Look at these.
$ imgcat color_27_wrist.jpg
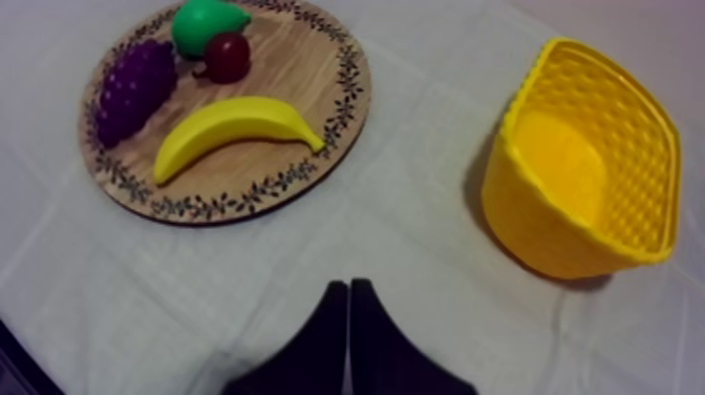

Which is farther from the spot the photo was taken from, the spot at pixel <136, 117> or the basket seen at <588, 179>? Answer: The basket seen at <588, 179>.
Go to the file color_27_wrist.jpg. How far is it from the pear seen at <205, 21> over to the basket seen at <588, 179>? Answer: 17.5 inches.
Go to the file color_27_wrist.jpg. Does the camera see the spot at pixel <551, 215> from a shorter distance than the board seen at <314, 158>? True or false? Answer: True.
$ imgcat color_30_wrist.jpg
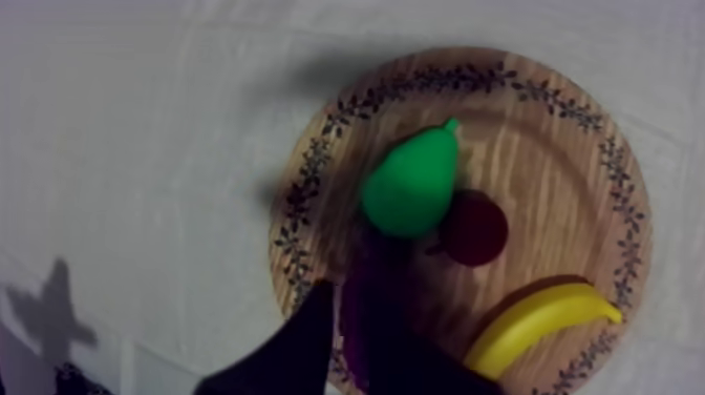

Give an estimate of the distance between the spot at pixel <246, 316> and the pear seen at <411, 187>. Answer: 7.5 inches.
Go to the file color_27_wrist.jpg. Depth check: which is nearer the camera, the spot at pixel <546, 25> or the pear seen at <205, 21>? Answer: The pear seen at <205, 21>.
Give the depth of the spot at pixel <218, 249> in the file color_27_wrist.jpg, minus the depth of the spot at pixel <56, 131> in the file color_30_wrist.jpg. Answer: -1.9 inches.
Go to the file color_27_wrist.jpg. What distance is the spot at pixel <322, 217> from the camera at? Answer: 13.6 inches.
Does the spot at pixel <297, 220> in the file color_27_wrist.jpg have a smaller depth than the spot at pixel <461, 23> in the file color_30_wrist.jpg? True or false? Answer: False.
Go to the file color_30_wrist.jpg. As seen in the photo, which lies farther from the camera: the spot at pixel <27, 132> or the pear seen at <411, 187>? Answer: The spot at pixel <27, 132>.
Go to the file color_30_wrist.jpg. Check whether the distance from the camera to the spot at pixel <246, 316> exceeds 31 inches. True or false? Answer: False.
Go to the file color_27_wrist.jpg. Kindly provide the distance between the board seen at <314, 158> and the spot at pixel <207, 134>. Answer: 3.8 inches.
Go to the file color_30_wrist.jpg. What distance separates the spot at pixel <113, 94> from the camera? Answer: 13.7 inches.
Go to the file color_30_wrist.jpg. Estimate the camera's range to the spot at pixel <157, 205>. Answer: 13.6 inches.
